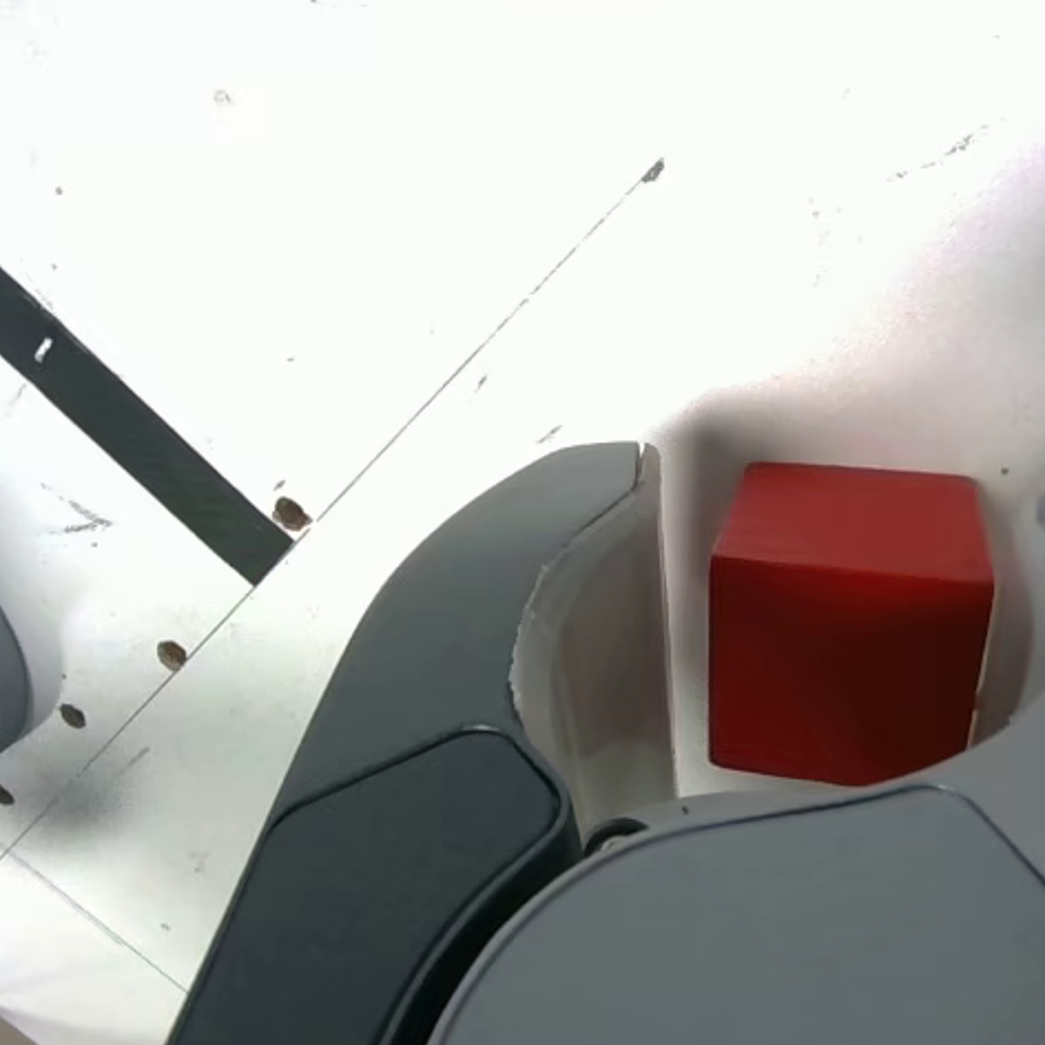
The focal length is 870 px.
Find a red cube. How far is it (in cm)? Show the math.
Pixel: (851, 629)
Edge pixels: (710, 616), (988, 635)
Span in the image = √((988 − 710)² + (635 − 616)²) = 279 px
Real span ≈ 4.0 cm
Depth = focal length × real span / span in the image = 870 × 4.0 / 279 = 12.5 cm
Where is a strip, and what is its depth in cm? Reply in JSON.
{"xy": [105, 397], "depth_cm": 19.3}
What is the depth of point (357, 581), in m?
0.20
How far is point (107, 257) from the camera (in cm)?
17.6
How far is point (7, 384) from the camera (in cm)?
19.8
